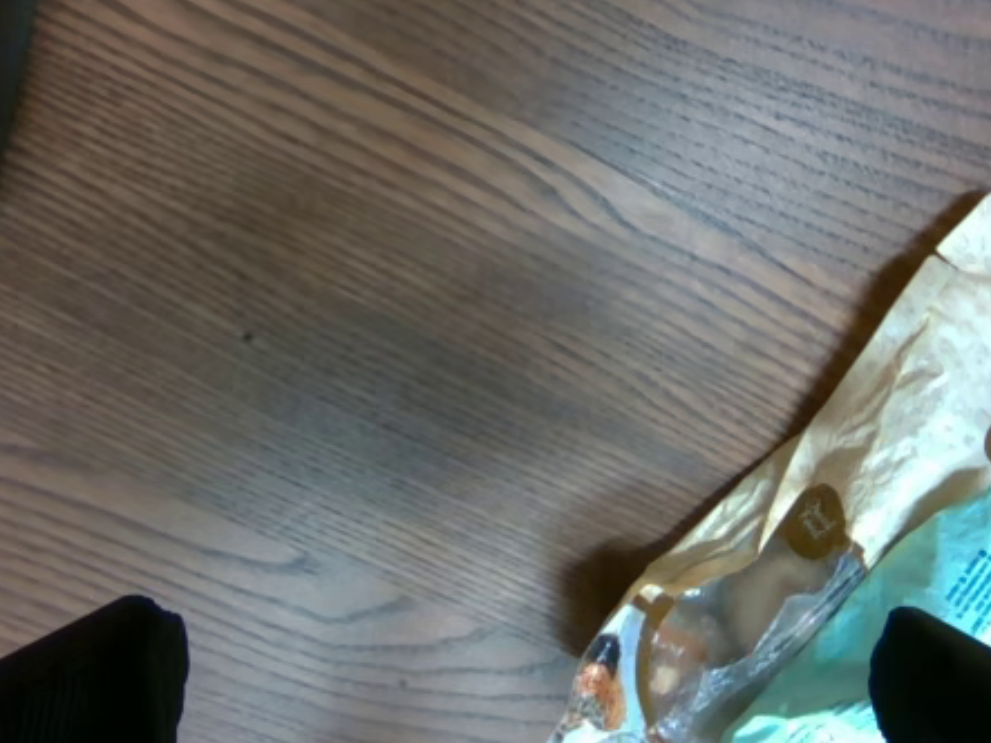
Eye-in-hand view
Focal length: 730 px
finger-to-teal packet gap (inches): 6.5
